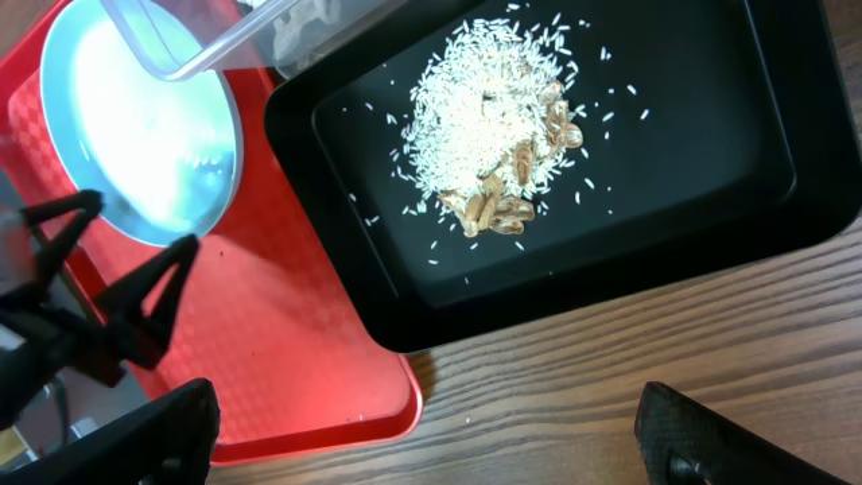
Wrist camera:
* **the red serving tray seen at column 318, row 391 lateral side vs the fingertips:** Left
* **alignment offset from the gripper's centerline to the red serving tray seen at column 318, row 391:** 4 in to the left and 8 in down
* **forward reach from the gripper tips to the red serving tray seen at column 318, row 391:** 9 in
